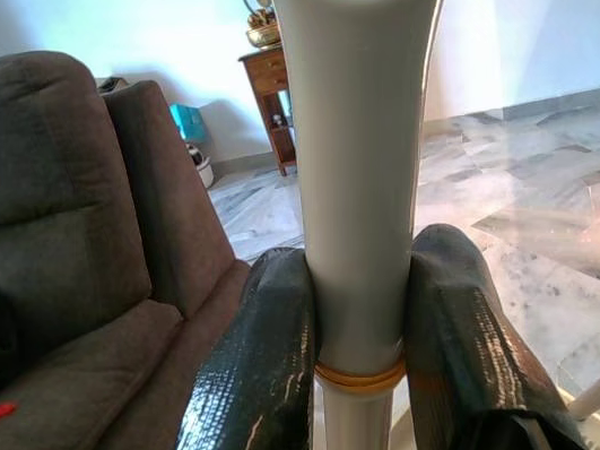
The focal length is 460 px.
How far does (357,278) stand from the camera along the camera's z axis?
0.08m

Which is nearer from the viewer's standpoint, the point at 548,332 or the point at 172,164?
the point at 172,164

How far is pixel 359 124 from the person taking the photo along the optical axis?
2.72 inches

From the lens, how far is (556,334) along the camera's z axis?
1.02 m

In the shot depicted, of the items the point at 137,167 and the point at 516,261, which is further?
the point at 516,261

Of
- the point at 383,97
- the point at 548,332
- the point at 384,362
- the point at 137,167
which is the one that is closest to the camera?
the point at 383,97

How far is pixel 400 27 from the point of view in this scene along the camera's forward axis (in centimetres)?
6.2

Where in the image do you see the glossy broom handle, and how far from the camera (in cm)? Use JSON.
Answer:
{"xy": [356, 174], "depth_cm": 7.3}

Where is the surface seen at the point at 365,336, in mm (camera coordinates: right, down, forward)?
(13, 22, 91)

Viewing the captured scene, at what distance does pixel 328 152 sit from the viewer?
7.3 centimetres

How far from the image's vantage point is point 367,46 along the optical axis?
63mm

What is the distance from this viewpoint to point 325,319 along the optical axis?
91 mm

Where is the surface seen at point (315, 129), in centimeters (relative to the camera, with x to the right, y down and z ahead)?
(0.3, -1.5, 7.2)

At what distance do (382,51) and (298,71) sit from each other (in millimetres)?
13

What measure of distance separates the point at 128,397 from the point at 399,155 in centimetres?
67.2

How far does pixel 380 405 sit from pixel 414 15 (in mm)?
84

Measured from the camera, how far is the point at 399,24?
62 mm

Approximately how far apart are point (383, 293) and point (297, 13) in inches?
1.97
